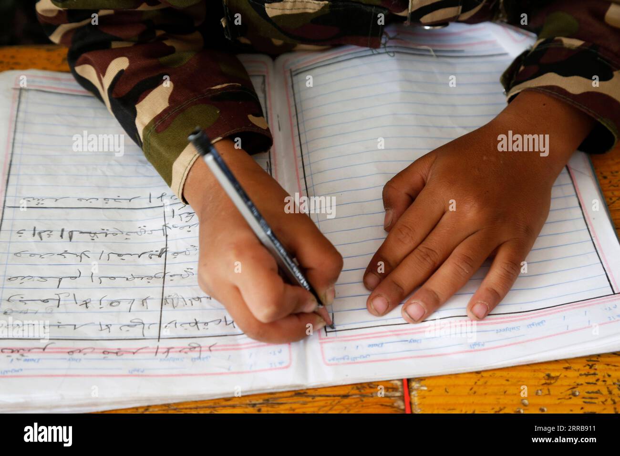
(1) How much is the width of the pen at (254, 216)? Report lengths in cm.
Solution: 0.8 cm
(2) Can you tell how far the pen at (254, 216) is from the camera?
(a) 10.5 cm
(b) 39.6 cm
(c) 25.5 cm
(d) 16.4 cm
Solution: b
